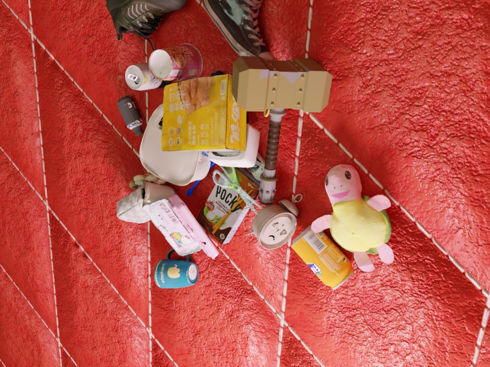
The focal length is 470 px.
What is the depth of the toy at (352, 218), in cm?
100.8
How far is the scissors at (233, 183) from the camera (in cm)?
111.6
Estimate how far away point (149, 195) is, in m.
1.235
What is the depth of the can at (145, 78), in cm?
116.2
